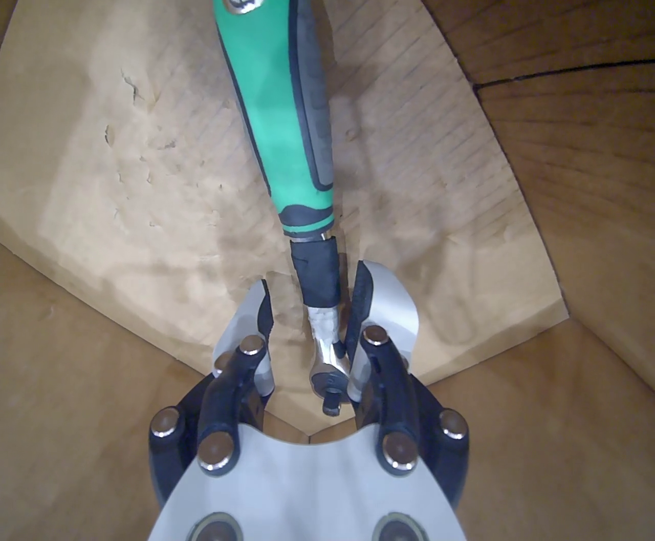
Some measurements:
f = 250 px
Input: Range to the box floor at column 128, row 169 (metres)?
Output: 0.123 m
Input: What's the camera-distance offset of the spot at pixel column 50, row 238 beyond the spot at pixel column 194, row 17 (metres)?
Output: 0.051 m
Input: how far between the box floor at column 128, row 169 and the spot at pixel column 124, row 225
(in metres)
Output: 0.034 m
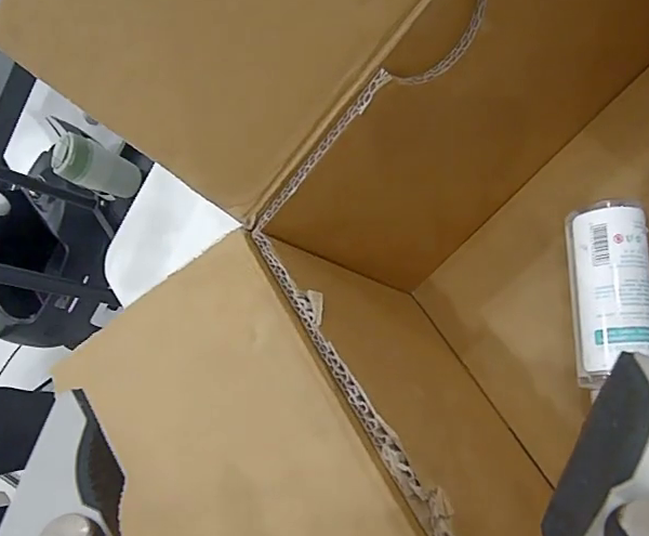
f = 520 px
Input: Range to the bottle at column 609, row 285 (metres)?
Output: 0.254 m
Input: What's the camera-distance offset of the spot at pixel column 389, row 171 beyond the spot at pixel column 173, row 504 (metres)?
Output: 0.050 m
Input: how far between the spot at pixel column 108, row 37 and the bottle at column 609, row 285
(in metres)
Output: 0.254 m
